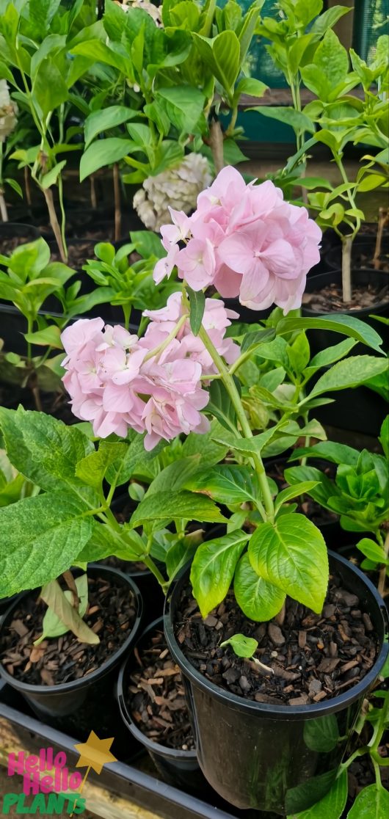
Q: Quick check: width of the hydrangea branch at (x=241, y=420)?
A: I'd say 0.7cm.
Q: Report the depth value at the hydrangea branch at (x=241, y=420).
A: 69.9cm, roughly.
